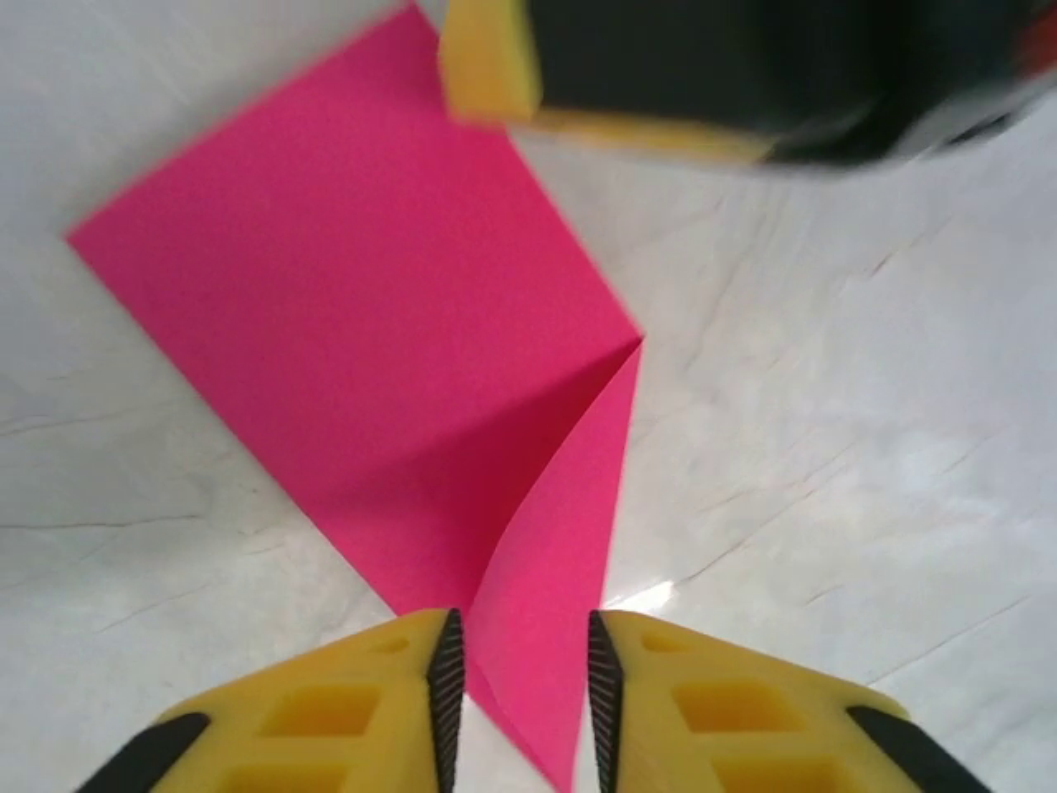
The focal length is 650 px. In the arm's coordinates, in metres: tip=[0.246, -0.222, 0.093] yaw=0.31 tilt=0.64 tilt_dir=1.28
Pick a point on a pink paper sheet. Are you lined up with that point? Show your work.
Pink paper sheet: at (354, 268)
Spot straight below the gripper: (402, 552)
Gap right in the image ≈ -0.013 m
Gap up in the image ≈ 0.072 m
Image right, in the arm's axes = (cos(yaw), sin(yaw)) = (cos(0.31), sin(0.31)) = (0.952, 0.305)
Image up, in the arm's axes = (-sin(yaw), cos(yaw)) = (-0.305, 0.952)
Move = gap right × image right + gap up × image up = -0.013 × (0.952, 0.305) + 0.072 × (-0.305, 0.952) = (-0.034, 0.065) m
New position = tip + move = (0.246, -0.222) + (-0.034, 0.065) = (0.212, -0.157) m
Distance to move = √((-0.034)² + 0.065²) = 0.073 m
Lined up (within 0.02 m)? 0.073 ≥ 0.02, so no
